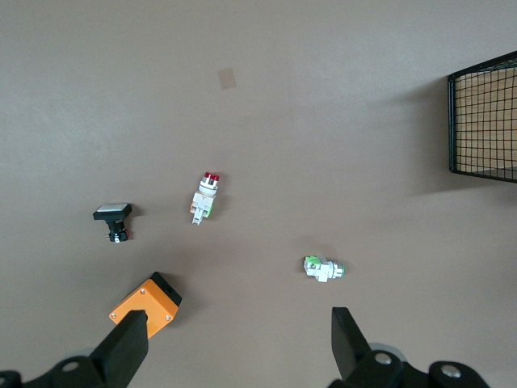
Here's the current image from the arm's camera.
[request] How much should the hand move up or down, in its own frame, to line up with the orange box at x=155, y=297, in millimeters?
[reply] 122 down
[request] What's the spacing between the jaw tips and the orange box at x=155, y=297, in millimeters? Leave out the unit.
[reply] 371
